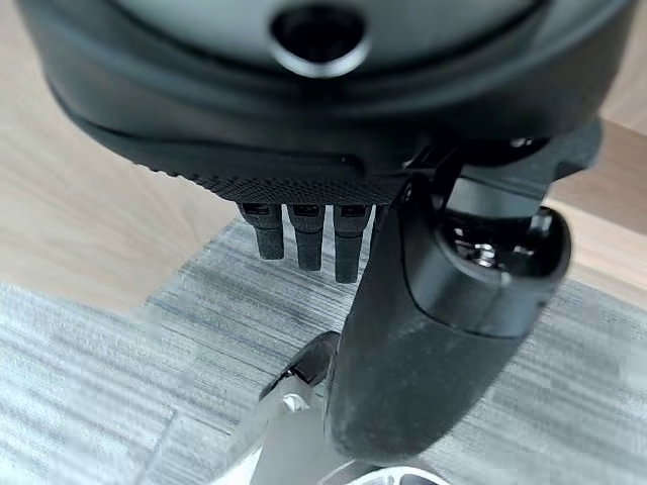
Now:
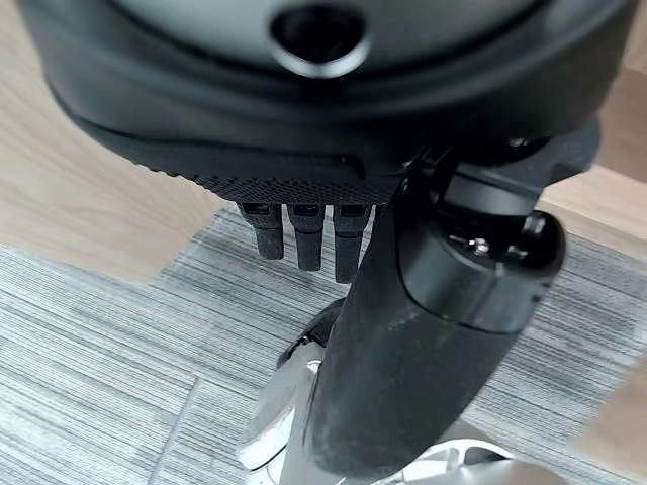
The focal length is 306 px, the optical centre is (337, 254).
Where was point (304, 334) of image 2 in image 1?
[288, 368]
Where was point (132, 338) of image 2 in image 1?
[111, 369]
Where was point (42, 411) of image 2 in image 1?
[14, 442]
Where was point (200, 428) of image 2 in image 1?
[174, 465]
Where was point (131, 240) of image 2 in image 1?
[116, 271]
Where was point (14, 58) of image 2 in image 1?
[5, 104]
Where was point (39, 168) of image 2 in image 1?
[25, 204]
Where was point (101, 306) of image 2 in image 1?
[82, 335]
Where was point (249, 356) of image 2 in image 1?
[230, 389]
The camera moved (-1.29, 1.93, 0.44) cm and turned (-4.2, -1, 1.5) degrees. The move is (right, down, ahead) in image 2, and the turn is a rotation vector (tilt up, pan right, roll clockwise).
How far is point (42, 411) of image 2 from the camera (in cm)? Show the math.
Match in image 1: (14, 442)
Lens distortion: too large to triangulate
Estimated depth ≈ 57.9 cm
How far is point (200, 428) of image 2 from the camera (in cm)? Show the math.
Match in image 1: (174, 465)
Lens distortion: small
With the camera's turn undone = (174, 465) rotated by (4.2, 1, -1.5) degrees = (193, 436)
Shift in y = 436 − 428 = 8 px, too small to triangulate
Estimated depth ≈ 57.6 cm
